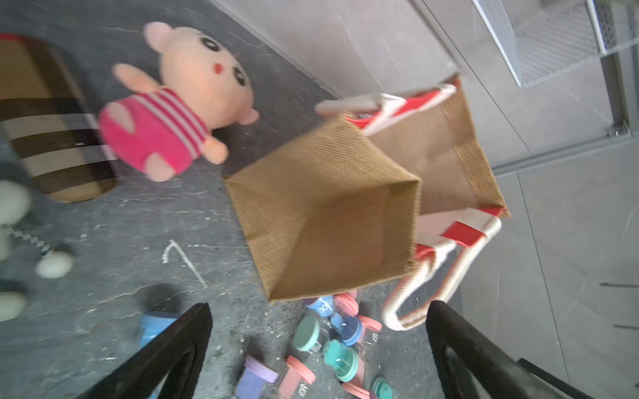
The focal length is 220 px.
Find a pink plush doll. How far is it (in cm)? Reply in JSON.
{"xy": [156, 126], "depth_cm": 23.0}
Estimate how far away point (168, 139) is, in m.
0.24
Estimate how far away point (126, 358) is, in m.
0.23
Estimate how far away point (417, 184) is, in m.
0.18
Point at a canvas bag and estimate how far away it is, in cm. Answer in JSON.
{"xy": [420, 128], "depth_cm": 33.0}
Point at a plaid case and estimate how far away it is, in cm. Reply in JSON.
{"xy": [70, 154], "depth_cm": 20.9}
